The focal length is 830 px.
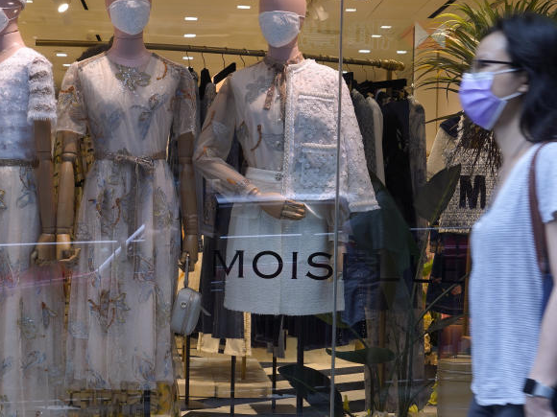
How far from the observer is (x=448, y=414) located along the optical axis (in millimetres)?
3040

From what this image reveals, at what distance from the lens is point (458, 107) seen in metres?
2.98

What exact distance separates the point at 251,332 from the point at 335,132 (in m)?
0.78

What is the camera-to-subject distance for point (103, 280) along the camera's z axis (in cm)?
291

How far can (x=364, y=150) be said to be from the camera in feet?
10.1

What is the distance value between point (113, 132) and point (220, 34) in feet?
1.76

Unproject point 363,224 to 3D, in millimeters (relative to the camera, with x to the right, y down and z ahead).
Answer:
(308, 60, 3049)

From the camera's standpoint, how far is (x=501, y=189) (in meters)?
1.73

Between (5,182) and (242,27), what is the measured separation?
3.35 ft

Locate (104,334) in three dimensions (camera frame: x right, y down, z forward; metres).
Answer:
(-0.62, 0.44, 2.89)

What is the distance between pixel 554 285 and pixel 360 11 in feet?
5.82

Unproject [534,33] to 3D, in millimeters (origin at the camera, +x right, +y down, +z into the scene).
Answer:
(524, -361, 1745)

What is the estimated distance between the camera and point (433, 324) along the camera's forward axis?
3093 mm

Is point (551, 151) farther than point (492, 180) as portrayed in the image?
No

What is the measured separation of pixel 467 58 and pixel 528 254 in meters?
1.50

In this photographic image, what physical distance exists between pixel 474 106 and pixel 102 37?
1.56 m

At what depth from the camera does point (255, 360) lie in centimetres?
297

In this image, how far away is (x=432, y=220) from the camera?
3089 mm

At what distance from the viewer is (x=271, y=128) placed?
2985 millimetres

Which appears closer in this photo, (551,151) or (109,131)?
(551,151)

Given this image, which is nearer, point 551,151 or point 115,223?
point 551,151
